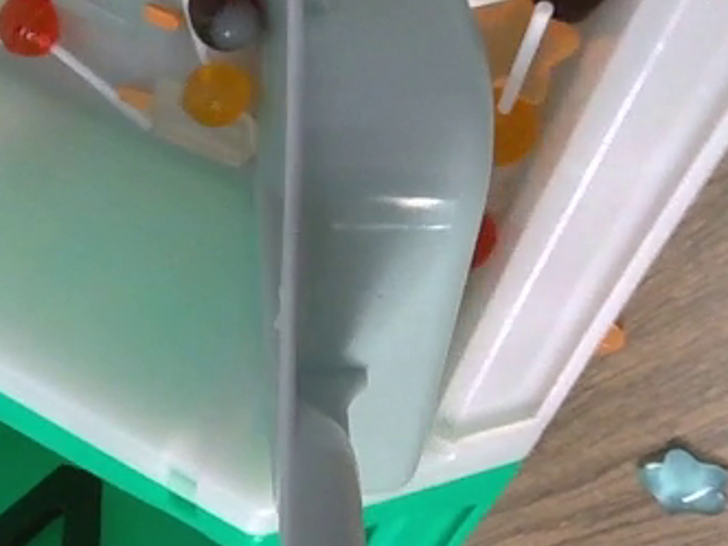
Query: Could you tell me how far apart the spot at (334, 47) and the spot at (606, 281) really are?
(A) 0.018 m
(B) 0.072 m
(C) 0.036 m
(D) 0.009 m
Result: (B)
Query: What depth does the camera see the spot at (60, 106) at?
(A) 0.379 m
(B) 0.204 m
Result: (B)
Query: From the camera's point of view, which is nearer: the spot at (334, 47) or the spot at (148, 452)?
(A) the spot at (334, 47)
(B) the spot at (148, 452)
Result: (A)
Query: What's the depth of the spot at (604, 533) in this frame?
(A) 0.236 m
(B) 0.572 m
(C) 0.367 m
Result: (A)
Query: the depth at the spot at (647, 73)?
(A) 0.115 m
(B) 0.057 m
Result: (A)
